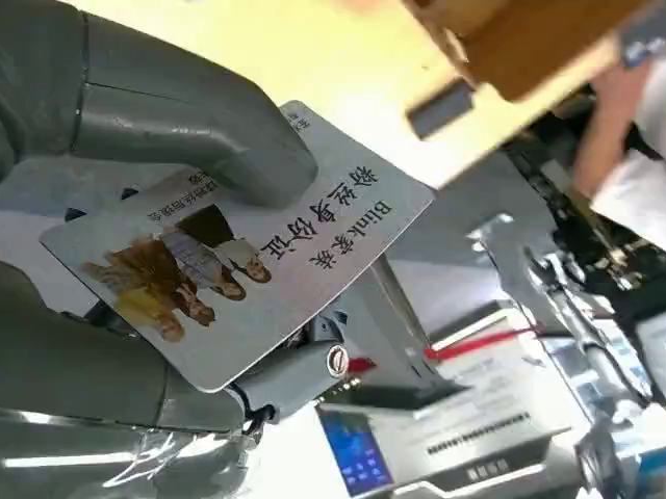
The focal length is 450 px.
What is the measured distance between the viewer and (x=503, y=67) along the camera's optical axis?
29.1 centimetres

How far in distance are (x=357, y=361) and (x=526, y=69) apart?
1.312 meters

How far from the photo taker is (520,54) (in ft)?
0.937

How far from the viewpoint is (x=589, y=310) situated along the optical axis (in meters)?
2.173

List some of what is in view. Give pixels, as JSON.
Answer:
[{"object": "card", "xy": [250, 270]}]

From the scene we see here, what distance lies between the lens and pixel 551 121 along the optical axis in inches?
38.08

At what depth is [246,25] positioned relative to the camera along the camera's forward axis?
31.6 cm

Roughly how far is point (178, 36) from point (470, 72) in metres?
0.197

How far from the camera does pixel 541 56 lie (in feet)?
0.914

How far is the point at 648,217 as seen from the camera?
95.0 cm

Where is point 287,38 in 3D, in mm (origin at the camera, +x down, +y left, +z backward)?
(-161, 35, -343)

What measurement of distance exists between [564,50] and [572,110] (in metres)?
0.783

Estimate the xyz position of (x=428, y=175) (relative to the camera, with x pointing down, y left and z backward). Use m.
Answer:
(-0.111, -0.140, -0.680)

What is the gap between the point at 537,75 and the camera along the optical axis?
27.9 centimetres
